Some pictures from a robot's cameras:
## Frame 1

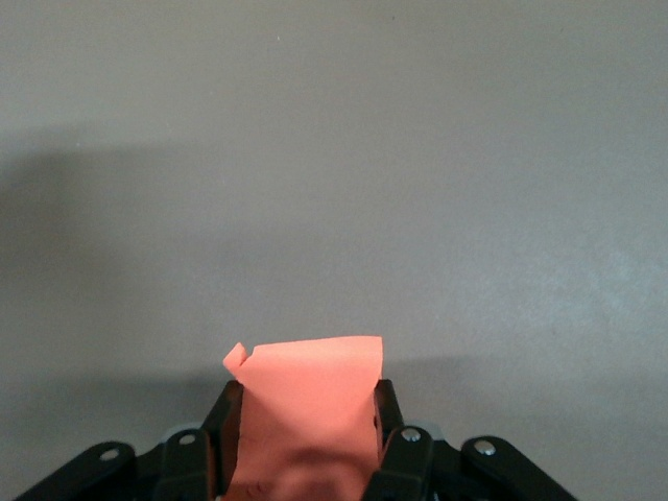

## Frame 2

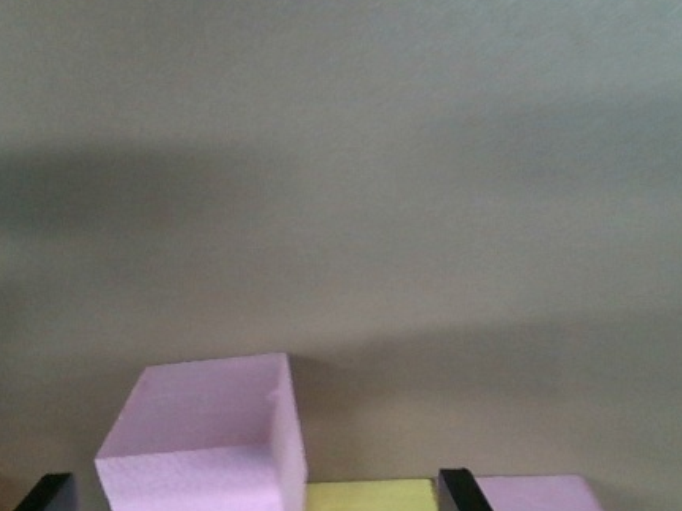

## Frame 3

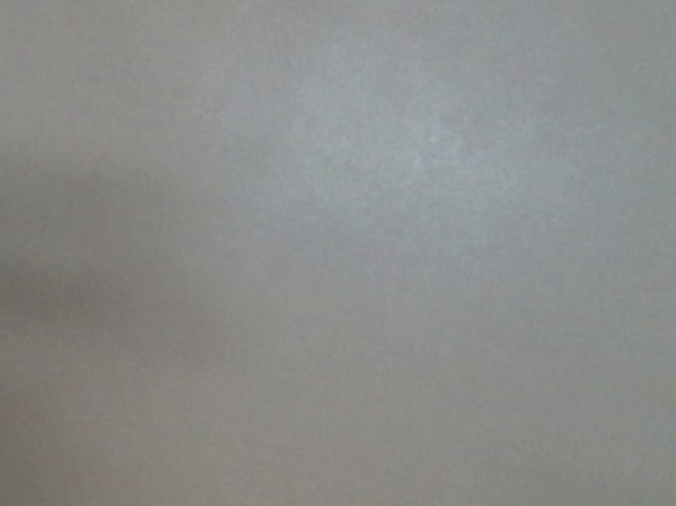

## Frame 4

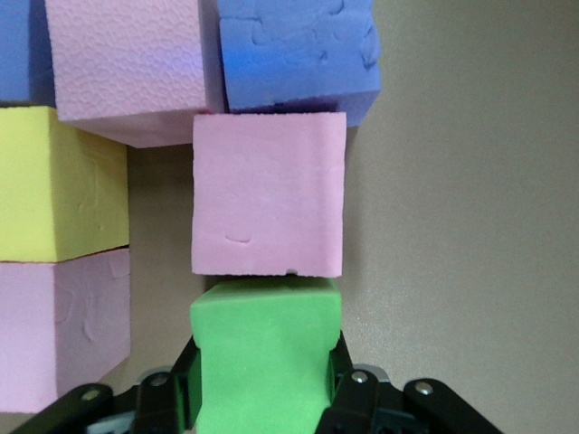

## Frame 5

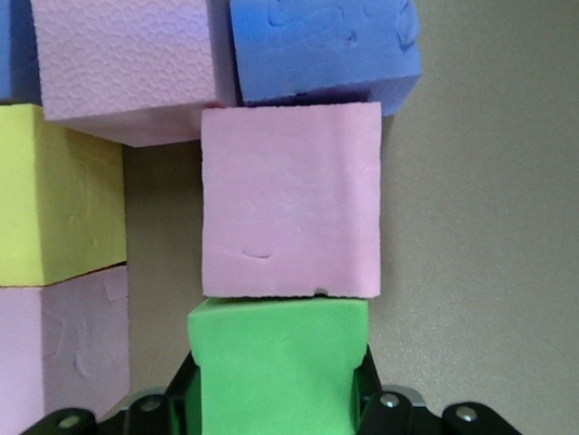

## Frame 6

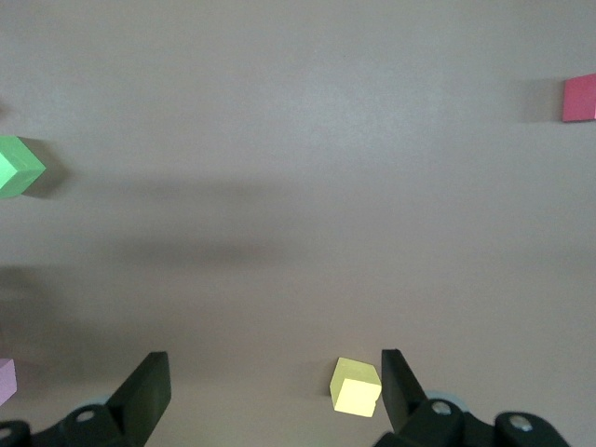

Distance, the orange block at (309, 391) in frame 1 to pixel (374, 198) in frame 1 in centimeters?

approx 14.0 cm

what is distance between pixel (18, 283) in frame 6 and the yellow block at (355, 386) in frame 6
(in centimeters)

About 54.9 cm apart.

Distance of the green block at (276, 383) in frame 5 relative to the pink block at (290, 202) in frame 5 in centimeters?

Around 5.9 cm.

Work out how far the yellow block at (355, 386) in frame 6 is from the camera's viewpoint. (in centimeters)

Roughly 55.4 cm from the viewpoint.

